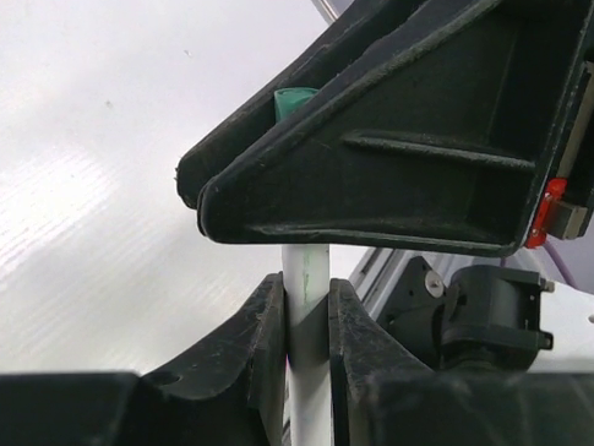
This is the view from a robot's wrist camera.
[request] Using depth, how far is point 341,136 from point 187,12? I need it in centimetres. No need to be exact. Reply in plain English.
[reply] Best guess: 38cm.
[request] Are the camera and point 271,291 separated by more than 5cm?
[reply] Yes.
[request] Quick one: depth of point 245,360? I need it in centimetres. No need to be exact. Reply in plain English.
[reply] The depth is 8cm.
[request] Estimate the true distance between point 208,219 and point 260,308. I need it in centimetres. No need to be exact. Reply in plain English.
[reply] I'd say 3cm.
[request] Estimate the distance from the camera to point 260,308. I need it in centimetres. No need to be exact. Reply in plain English.
[reply] It's 11cm away.
[request] Depth check: which is nearer the camera, point 208,219 or point 173,217? Reply in plain English.
[reply] Point 208,219 is nearer the lens.
